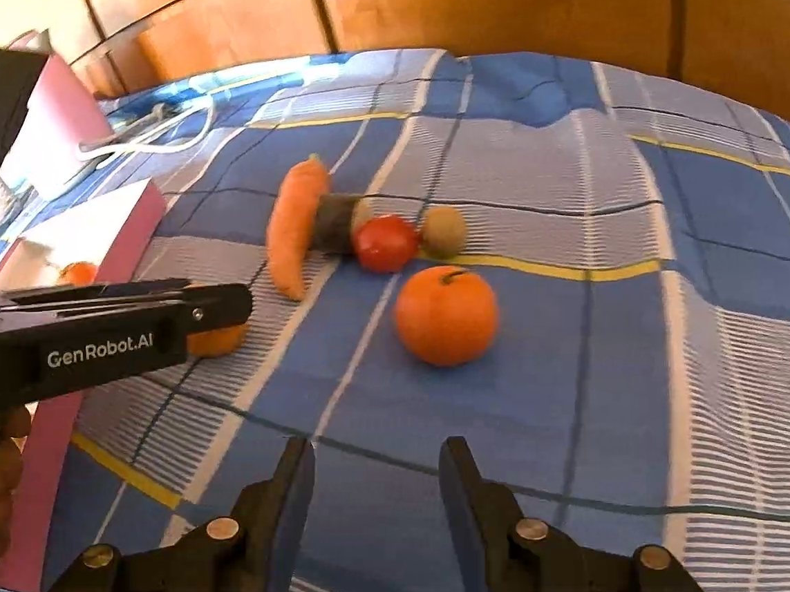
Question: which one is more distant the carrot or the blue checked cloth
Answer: the carrot

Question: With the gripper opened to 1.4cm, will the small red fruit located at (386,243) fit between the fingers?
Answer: no

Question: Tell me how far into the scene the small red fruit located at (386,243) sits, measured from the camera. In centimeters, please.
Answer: 20.0cm

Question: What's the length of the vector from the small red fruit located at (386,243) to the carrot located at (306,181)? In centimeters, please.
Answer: 8.1cm

